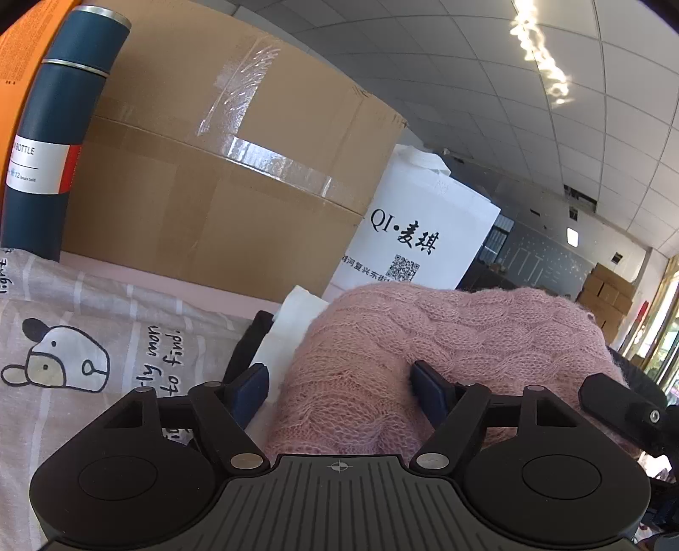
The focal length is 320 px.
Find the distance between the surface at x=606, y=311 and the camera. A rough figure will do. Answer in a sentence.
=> The estimated depth of the surface at x=606, y=311 from the camera is 2.5 m.
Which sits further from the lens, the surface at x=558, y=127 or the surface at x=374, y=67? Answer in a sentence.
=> Of the two, the surface at x=374, y=67 and the surface at x=558, y=127, the farther is the surface at x=374, y=67.
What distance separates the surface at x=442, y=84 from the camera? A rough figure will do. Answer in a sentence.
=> Relative to the camera, the surface at x=442, y=84 sits at a depth of 2.9 m.
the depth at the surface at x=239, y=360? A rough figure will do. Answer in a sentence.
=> In this image, the depth of the surface at x=239, y=360 is roughly 0.2 m.
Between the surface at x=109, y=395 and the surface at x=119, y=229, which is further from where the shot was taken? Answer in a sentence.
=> Of the surface at x=119, y=229 and the surface at x=109, y=395, the one with the larger depth is the surface at x=119, y=229.
